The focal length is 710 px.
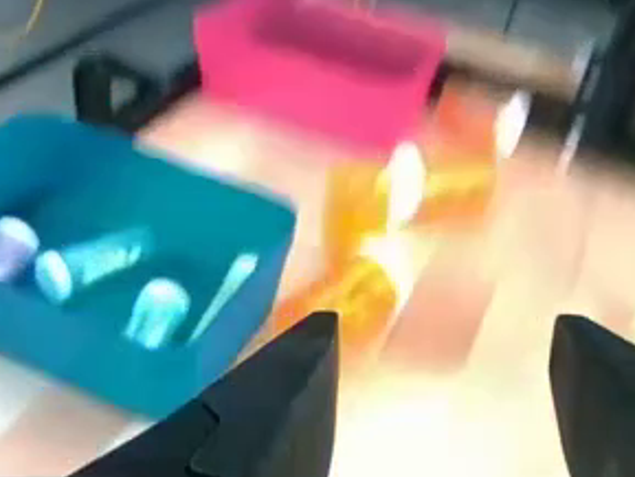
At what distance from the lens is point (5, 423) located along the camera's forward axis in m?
0.356

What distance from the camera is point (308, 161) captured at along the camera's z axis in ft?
1.847

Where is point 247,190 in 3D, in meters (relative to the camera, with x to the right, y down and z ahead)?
(-0.039, -0.028, 0.411)

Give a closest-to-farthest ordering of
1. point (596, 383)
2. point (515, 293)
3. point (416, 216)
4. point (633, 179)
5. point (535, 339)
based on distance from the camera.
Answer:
point (596, 383) < point (535, 339) < point (515, 293) < point (416, 216) < point (633, 179)

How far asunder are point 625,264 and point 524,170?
0.416 ft

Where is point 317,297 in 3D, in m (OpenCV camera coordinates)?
(0.001, 0.032, 0.393)

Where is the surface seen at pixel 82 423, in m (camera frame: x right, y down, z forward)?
(-0.113, 0.090, 0.359)

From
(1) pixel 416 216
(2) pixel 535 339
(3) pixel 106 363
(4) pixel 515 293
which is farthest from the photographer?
(1) pixel 416 216

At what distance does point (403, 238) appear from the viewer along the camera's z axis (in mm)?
500

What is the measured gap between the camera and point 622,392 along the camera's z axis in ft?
0.254

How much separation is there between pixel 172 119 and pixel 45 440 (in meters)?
0.307

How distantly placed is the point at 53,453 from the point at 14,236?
0.136 m

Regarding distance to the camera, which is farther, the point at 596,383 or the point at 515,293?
the point at 515,293

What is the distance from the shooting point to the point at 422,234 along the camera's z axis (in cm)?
50.7

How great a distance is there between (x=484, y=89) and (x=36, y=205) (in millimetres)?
393

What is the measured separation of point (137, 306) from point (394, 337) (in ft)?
0.483

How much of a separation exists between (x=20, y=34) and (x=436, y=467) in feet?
8.640

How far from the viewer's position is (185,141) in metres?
0.566

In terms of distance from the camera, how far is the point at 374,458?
0.359 meters

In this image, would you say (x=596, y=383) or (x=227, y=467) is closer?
(x=227, y=467)

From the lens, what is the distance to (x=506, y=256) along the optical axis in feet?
1.626

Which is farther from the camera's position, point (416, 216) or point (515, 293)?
point (416, 216)

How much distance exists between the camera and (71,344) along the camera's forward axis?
342 mm
